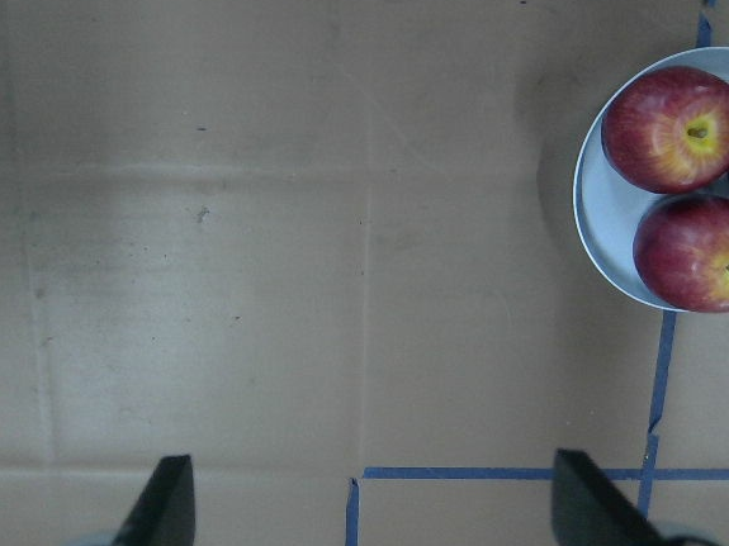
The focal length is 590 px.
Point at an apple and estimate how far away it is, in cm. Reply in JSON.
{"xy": [666, 127], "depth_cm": 34.5}
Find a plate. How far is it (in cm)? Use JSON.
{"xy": [611, 207], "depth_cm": 41.4}
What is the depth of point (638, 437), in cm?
46.0
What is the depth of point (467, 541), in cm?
47.8
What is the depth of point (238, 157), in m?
0.420
